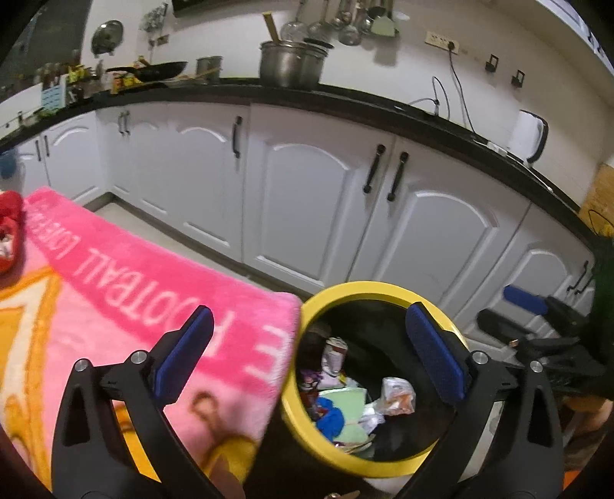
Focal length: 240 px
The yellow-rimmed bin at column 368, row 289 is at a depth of 33.2 centimetres.
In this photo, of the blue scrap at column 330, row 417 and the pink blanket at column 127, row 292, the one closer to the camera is the pink blanket.
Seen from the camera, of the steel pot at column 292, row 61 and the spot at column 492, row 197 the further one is the steel pot at column 292, row 61.
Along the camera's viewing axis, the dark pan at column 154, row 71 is 76.9 centimetres out.
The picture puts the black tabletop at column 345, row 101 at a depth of 45.1 centimetres.
